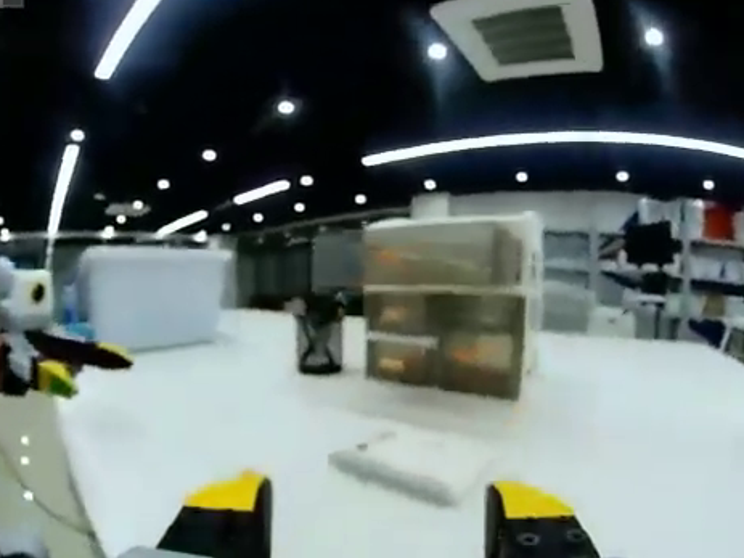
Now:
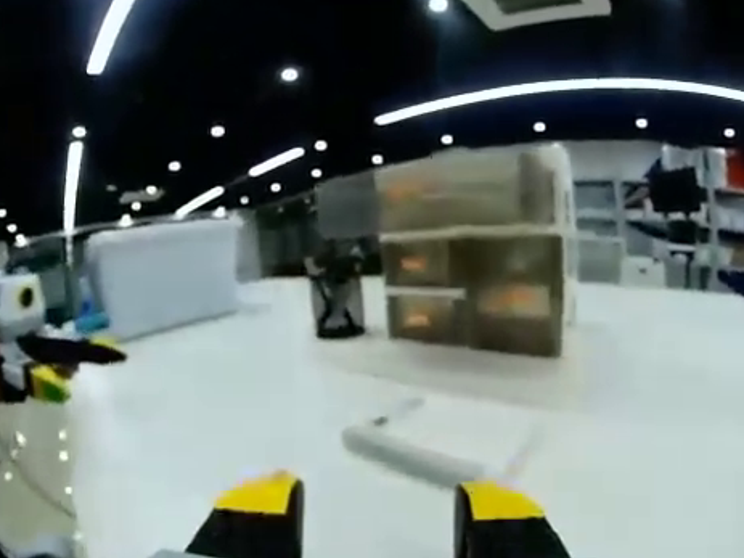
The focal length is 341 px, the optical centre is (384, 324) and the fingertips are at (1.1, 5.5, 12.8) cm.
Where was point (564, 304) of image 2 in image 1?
[525, 355]
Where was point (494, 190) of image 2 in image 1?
[468, 254]
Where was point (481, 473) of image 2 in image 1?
[447, 492]
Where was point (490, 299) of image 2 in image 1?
[459, 348]
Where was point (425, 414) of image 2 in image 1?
[397, 443]
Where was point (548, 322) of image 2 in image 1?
[510, 370]
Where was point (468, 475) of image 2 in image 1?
[437, 493]
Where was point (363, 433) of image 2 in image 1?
[347, 456]
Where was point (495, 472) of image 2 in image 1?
[458, 492]
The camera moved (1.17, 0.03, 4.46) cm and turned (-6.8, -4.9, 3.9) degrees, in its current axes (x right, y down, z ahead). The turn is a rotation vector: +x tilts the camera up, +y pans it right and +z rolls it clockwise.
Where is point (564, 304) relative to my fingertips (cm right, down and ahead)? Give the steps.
In image 1: (525, 355)
Lens distortion: too large to triangulate
Estimated depth ≈ 31.7 cm
Right of the camera ≈ 18.7 cm
Down from the camera ≈ -2.1 cm
From the fingertips = (right, down, depth) - fingertips = (18.7, -2.1, 31.7) - (1.1, 5.5, 12.8) = (17.6, -7.6, 18.9) cm
Is that point where the fingertips would close? no
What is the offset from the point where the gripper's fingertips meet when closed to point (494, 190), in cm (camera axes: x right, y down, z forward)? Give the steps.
In image 1: (468, 254)
Lens distortion: too large to triangulate
Estimated depth ≈ 23.5 cm
Right of the camera ≈ 8.3 cm
Down from the camera ≈ -10.2 cm
From the fingertips = (right, down, depth) - fingertips = (8.3, -10.2, 23.5) - (1.1, 5.5, 12.8) = (7.2, -15.7, 10.7) cm
Is that point where the fingertips would close? no
